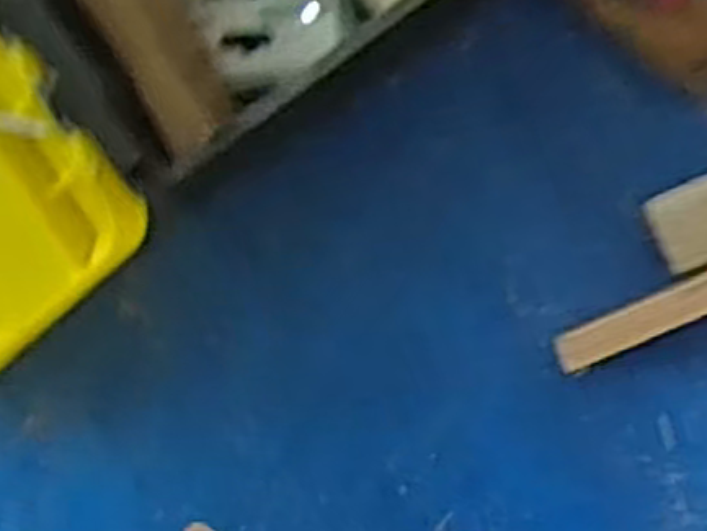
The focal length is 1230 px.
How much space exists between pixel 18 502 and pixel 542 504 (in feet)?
0.921

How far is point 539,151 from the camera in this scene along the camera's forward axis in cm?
63.0

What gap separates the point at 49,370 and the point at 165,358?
0.062 meters

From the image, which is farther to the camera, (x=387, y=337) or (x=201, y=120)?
(x=387, y=337)

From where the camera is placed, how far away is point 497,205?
2.080 ft

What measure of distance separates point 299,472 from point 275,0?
0.241m

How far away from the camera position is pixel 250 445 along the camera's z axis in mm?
644

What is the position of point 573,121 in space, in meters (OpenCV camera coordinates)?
(0.110, -0.072, 0.628)

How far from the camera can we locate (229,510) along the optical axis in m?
0.647

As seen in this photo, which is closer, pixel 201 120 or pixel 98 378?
pixel 201 120

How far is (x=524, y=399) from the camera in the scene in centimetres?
63.3

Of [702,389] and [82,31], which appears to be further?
[702,389]

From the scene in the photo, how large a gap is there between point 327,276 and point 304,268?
1.3cm

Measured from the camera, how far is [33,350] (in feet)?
2.088

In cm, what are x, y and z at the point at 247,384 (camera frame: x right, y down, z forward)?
(-5.6, 6.3, 64.5)

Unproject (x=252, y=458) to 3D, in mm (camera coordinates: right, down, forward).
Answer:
(-53, 102, 644)

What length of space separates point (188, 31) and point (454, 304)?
0.194 metres

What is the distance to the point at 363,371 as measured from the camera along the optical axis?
640 mm

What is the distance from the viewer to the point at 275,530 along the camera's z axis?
2.104ft

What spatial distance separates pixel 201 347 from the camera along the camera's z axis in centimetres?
64.5

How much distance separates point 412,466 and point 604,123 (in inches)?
7.83
